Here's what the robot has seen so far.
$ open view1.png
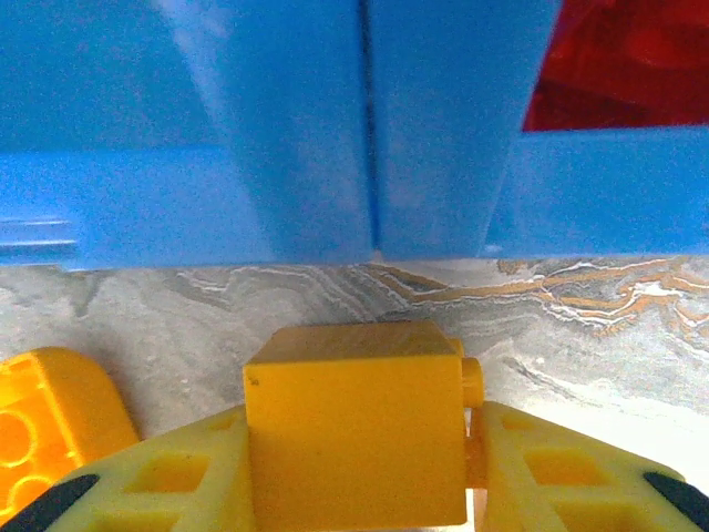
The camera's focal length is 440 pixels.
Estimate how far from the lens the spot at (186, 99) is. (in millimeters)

105 millimetres

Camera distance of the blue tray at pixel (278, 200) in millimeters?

48 millimetres

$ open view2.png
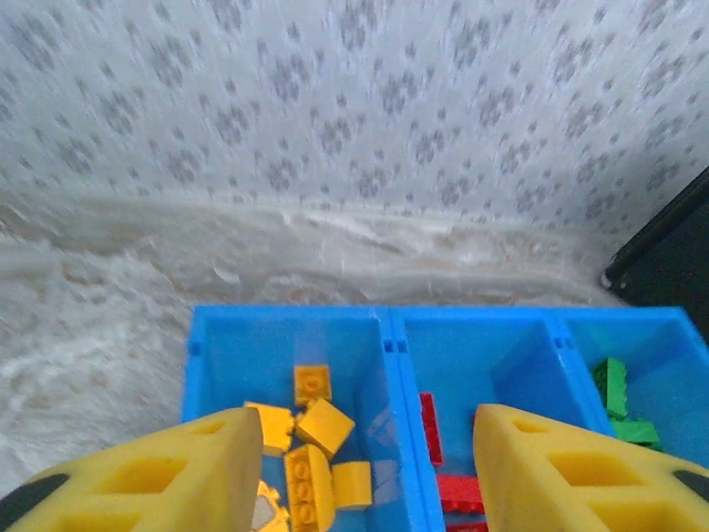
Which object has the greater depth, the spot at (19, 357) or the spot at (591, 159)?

The spot at (591, 159)

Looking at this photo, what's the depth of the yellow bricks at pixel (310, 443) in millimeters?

371 millimetres

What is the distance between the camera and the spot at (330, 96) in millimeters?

466 millimetres

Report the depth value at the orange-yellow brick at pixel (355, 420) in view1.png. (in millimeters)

72 millimetres

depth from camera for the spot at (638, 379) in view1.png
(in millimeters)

107 millimetres

